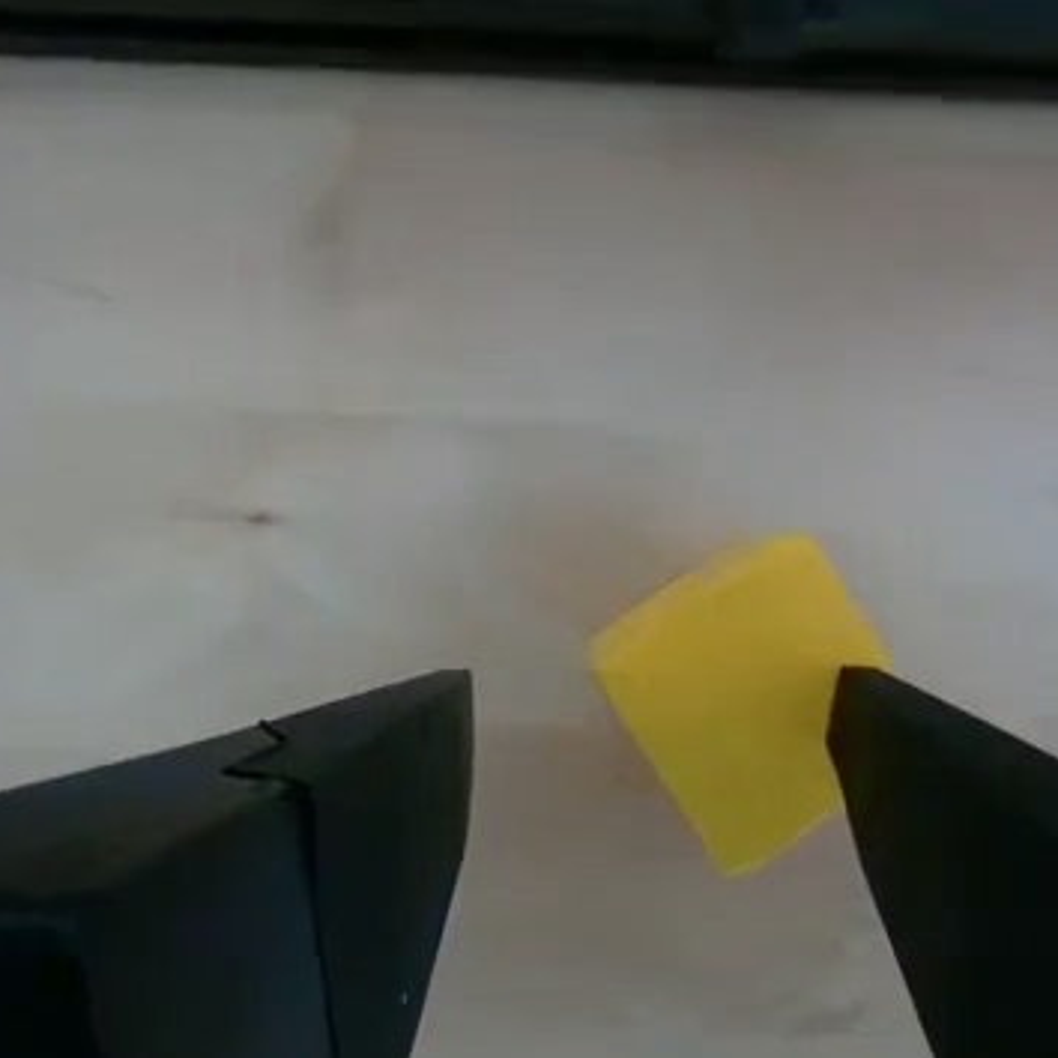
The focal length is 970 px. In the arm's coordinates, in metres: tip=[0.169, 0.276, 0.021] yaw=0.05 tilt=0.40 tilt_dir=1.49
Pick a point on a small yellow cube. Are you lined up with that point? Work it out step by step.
Small yellow cube: at (724, 733)
Going straight down, the gripper lands at: (650, 709)
Error right in the picture: about 0.009 m
Error up in the picture: about -0.002 m
Picture right, in the arm's axes = (cos(yaw), sin(yaw)) = (cos(0.05), sin(0.05)) = (0.999, 0.050)
Picture up, in the arm's axes = (-sin(yaw), cos(yaw)) = (-0.050, 0.999)
Move = error right * picture right + error up * picture up = 0.009 * (0.999, 0.050) + (-0.002) * (-0.050, 0.999) = (0.009, -0.002) m
Target = tip + move = (0.169, 0.276) + (0.009, -0.002) = (0.178, 0.274) m
Distance to move = sqrt(0.009^2 + (-0.002)^2) = 0.009 m
Lined up (within 0.02 m)? 0.009 < 0.02, so yes
